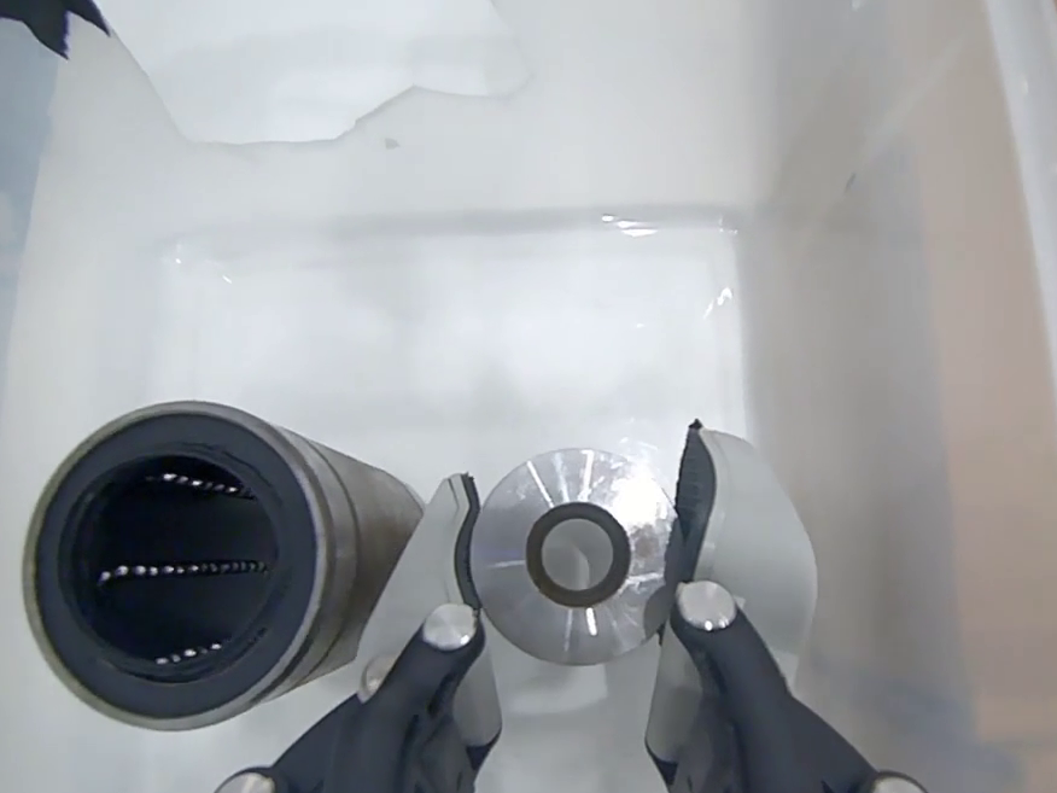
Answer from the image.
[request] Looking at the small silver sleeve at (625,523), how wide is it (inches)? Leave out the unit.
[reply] 1.4
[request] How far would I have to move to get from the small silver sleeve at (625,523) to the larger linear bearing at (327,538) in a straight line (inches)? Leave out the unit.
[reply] 2.0
